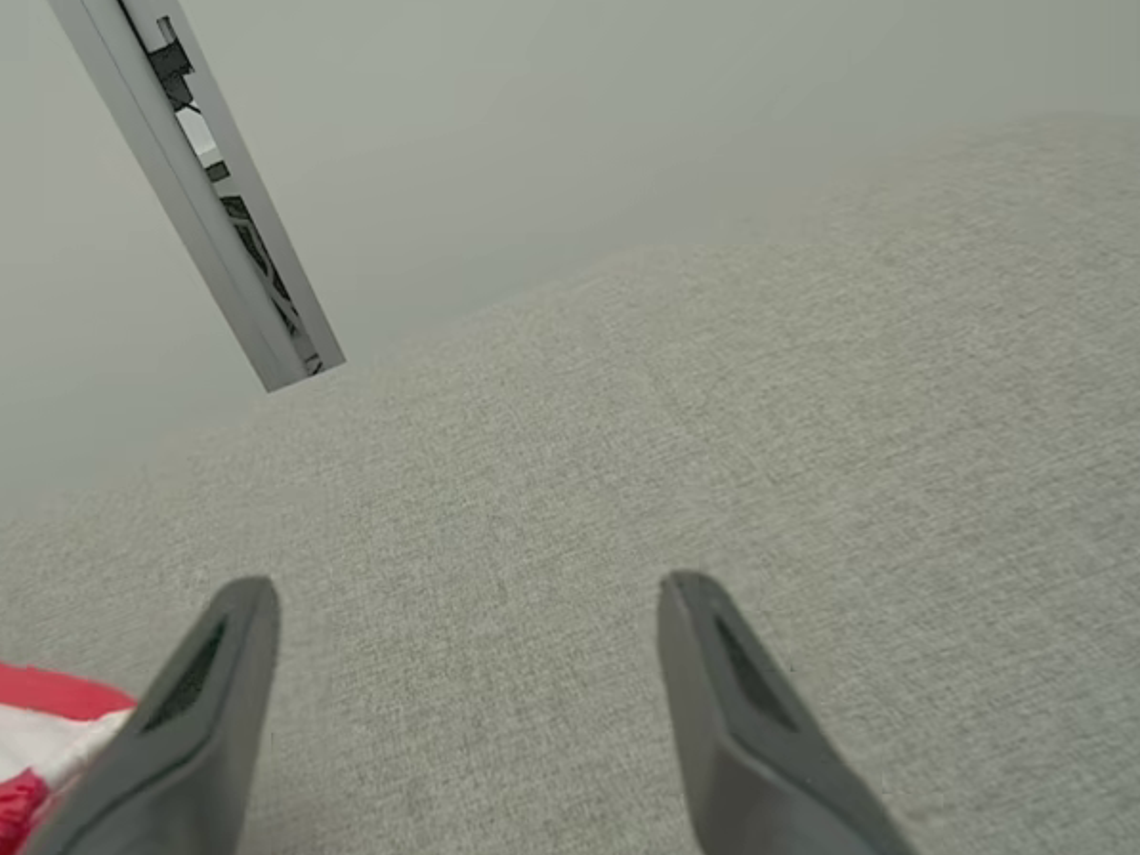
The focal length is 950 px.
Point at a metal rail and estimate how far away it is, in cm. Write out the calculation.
Position in the image: (130, 79)
Opposite edges: (92, 79), (191, 30)
Apparent span = √((191 - 92)² + (79 - 30)²) = 110 px
Actual span ≈ 6.8 cm
Depth = focal length × actual span / apparent span = 950 × 6.8 / 110 = 58.7 cm
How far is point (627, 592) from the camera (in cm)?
22.4
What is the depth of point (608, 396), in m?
0.304
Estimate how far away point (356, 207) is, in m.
0.640
